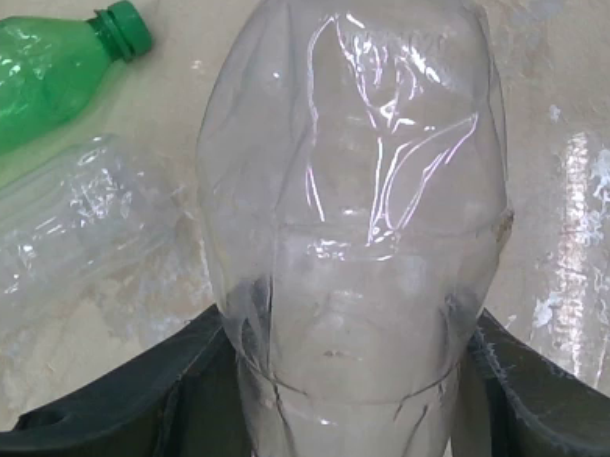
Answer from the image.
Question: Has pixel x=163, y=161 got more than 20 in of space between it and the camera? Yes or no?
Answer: no

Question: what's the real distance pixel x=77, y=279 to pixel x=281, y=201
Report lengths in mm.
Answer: The distance of pixel x=77, y=279 from pixel x=281, y=201 is about 254 mm.

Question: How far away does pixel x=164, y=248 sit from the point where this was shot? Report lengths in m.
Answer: Pixel x=164, y=248 sits 0.339 m from the camera.

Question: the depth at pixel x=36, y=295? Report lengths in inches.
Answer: Pixel x=36, y=295 sits 12.4 in from the camera.

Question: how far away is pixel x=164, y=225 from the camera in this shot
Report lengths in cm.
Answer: The range from the camera to pixel x=164, y=225 is 31.3 cm.

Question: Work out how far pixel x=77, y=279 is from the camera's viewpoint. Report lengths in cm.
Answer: The distance from the camera to pixel x=77, y=279 is 31.7 cm.

